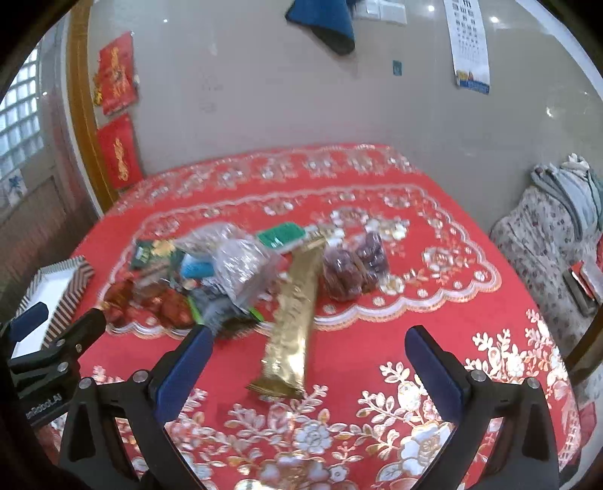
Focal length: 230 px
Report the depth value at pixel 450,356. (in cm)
7.4cm.
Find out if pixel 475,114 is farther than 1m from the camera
No.
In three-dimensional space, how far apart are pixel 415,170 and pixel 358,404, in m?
0.509m.
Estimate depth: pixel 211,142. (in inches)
23.6in.
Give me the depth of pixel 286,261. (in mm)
276mm.
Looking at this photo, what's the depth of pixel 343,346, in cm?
19.3cm.
